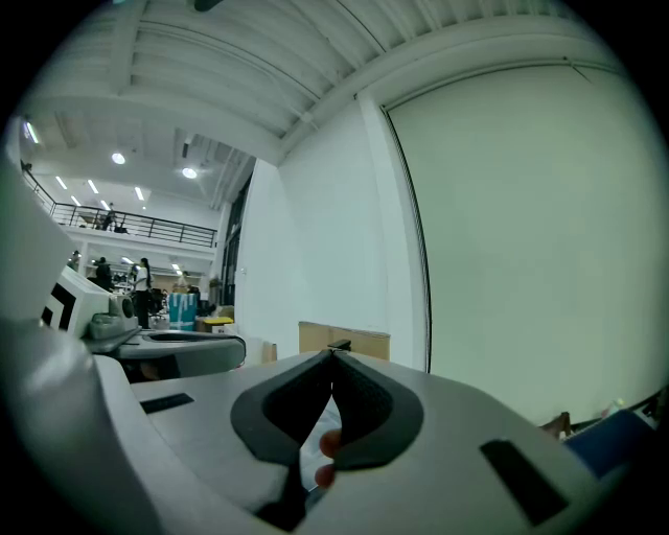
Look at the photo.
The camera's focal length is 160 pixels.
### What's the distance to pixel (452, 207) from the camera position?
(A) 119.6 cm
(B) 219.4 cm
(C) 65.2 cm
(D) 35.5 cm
(C)

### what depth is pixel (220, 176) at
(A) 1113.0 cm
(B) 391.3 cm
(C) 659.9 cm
(B)

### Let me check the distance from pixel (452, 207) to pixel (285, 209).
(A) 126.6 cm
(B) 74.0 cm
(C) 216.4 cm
(A)

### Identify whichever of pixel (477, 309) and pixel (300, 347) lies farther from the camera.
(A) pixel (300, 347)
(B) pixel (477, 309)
(A)

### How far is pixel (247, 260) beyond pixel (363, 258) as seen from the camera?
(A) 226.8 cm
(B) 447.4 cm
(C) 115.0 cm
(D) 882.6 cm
(C)

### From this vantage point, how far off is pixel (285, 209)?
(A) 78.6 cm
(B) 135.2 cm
(B)

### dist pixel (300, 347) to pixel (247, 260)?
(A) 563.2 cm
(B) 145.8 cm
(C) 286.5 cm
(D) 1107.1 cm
(B)

